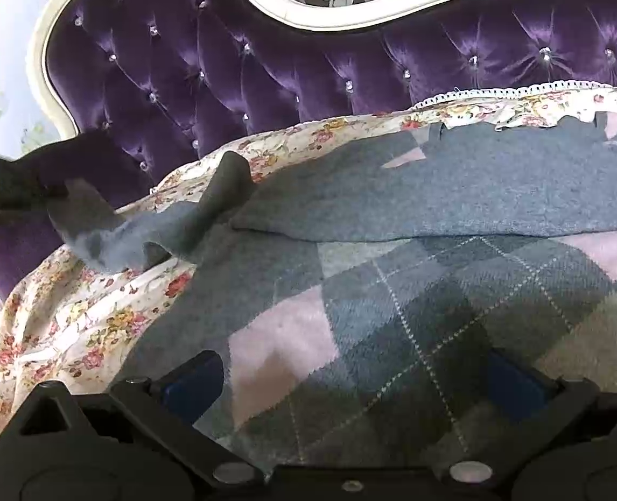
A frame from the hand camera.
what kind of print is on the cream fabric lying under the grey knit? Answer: red and yellow flowers
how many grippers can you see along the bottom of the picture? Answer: just one
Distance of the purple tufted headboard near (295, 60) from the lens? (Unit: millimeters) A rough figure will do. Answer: 567 mm
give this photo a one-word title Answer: laundry
